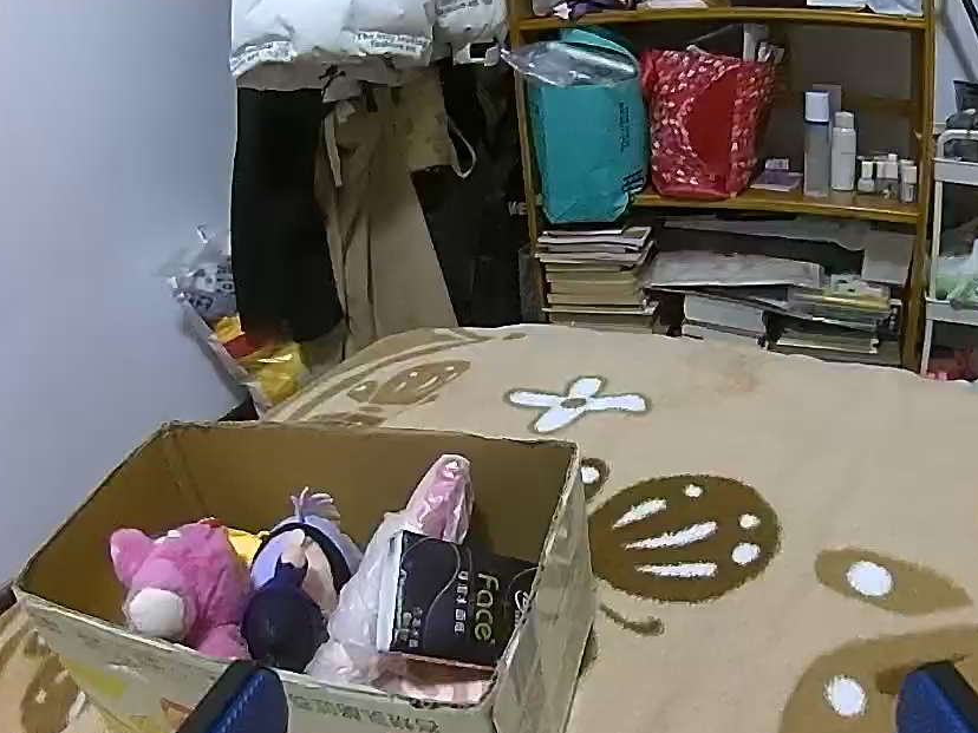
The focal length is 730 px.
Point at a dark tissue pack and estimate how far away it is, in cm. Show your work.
Location: (454, 603)
Edges: (443, 660), (466, 543)
Size in pixels = √((466 − 443)² + (660 − 543)²) = 119 px
True size ≈ 4.6 cm
Depth = focal length × true size ÷ size in pixels = 730 × 4.6 ÷ 119 = 28.2 cm
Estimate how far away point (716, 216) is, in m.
1.199
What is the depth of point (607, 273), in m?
1.246
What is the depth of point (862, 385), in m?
0.576
